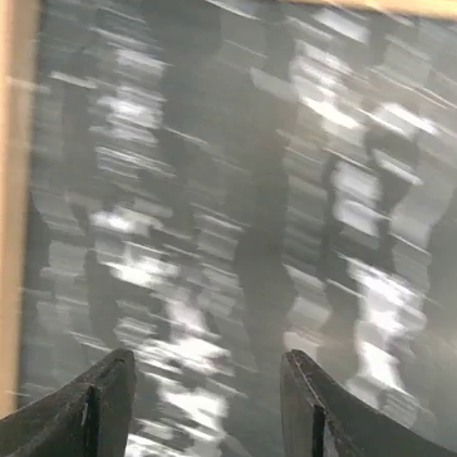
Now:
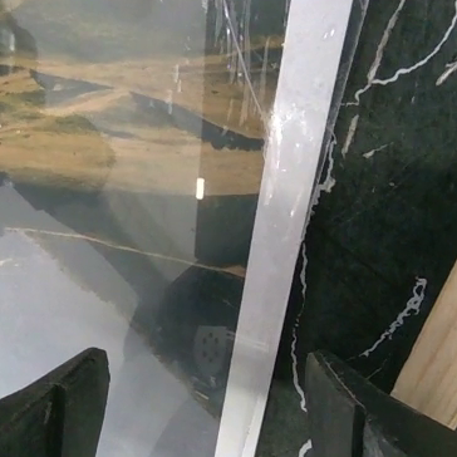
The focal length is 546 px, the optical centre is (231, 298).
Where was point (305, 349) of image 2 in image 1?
moved
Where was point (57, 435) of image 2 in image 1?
on the gripper
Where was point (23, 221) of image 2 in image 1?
out of view
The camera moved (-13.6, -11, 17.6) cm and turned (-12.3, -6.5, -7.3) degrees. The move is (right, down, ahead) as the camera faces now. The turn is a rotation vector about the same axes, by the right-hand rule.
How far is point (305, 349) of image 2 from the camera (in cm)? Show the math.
In image 1: it moved, so can't triangulate
Estimated depth: about 15.2 cm
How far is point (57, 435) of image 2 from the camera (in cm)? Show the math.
In image 1: it moves with the camera, so can't triangulate
Estimated depth: about 10.5 cm
